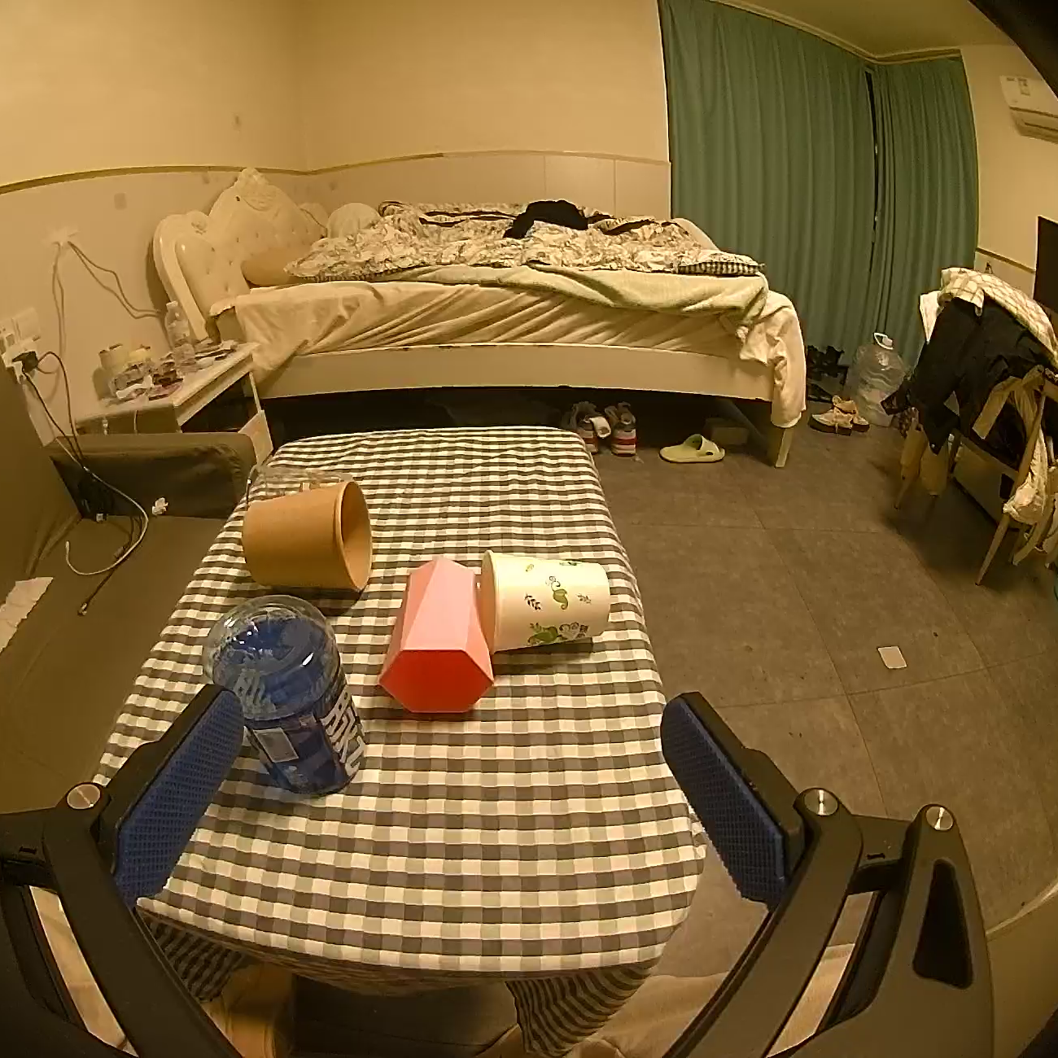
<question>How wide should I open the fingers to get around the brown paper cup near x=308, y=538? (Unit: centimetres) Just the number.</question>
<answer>7.5</answer>
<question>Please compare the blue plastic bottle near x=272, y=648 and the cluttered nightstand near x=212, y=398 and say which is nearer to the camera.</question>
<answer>blue plastic bottle</answer>
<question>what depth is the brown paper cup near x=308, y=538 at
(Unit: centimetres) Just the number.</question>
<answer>36.1</answer>
